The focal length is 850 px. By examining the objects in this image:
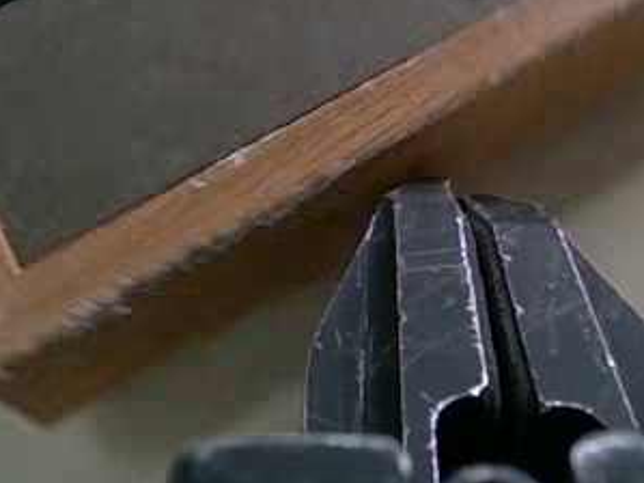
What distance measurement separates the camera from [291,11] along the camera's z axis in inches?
4.51

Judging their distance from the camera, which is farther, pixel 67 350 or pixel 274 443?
pixel 67 350

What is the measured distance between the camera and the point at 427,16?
11.1 centimetres

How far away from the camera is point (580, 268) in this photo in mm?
76

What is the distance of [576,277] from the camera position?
7.5cm

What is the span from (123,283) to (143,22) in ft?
0.13

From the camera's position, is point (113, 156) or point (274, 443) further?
point (113, 156)

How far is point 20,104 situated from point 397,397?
0.07 meters

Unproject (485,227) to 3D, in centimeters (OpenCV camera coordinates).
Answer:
(1.7, -0.1, 8.6)

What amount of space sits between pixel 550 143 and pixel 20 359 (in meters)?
0.08

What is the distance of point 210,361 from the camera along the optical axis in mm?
117

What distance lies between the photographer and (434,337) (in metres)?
0.07

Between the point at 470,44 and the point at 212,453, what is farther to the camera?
the point at 470,44

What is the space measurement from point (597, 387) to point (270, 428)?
56 mm

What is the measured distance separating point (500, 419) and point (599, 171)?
0.07 meters

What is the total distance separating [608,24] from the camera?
0.354 feet

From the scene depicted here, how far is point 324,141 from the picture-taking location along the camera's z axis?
0.10 m

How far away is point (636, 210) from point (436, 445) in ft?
0.24

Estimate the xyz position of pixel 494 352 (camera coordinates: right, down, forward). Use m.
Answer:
(0.014, 0.009, 0.069)

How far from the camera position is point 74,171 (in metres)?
0.11

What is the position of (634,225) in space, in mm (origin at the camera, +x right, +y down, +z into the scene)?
(46, -2, 121)
